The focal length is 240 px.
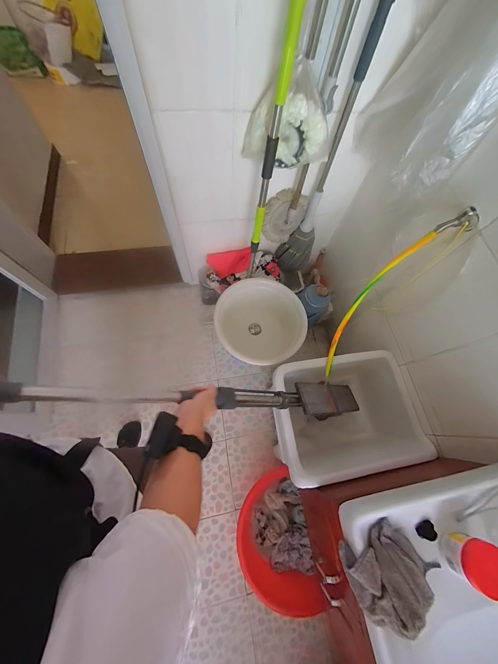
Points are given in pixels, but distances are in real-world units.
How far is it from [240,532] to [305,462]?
0.544 m

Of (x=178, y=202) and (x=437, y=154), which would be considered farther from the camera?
(x=178, y=202)

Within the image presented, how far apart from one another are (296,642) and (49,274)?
91.71 inches

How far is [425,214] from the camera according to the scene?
0.761m

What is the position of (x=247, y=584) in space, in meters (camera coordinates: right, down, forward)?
(-0.006, 1.153, 1.089)

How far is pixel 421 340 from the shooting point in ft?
2.754

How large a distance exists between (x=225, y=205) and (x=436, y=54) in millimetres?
772

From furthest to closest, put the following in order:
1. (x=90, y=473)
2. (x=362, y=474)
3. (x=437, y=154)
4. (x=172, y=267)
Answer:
(x=172, y=267) → (x=362, y=474) → (x=437, y=154) → (x=90, y=473)

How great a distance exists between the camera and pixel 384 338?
104.2 cm

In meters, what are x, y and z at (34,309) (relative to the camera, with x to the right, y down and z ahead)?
(-1.133, -0.120, 1.259)

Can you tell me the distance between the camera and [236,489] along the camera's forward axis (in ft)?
3.988

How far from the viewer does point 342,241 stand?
132.2 centimetres

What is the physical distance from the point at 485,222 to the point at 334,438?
37.61 inches

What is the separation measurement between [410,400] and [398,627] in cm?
69.2

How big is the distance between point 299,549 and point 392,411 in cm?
77.5

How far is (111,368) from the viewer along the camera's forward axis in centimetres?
136.6

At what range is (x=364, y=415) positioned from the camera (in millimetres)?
1099

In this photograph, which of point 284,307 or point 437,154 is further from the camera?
point 284,307

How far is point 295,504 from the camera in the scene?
1196 mm

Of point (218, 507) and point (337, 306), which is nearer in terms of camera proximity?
point (218, 507)

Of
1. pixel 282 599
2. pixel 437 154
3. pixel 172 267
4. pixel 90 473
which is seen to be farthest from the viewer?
pixel 172 267

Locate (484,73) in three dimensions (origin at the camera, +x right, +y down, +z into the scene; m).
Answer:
(0.476, -0.523, 0.482)

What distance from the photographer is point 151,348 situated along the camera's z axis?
57.29 inches
